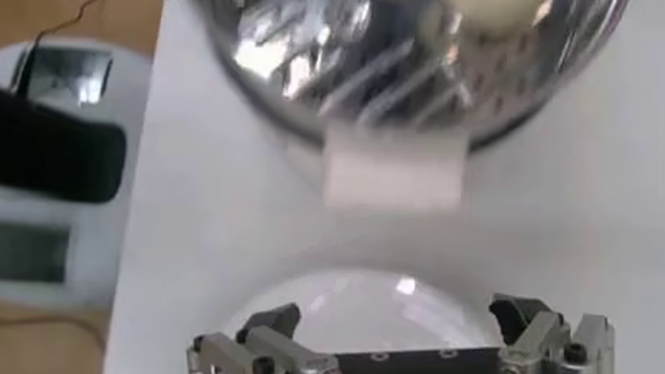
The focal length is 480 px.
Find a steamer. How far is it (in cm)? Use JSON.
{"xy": [397, 26], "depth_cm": 35.3}
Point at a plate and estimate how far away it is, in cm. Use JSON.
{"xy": [369, 304], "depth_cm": 44.9}
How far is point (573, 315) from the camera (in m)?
0.479
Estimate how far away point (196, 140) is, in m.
0.474
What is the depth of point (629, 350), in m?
0.478
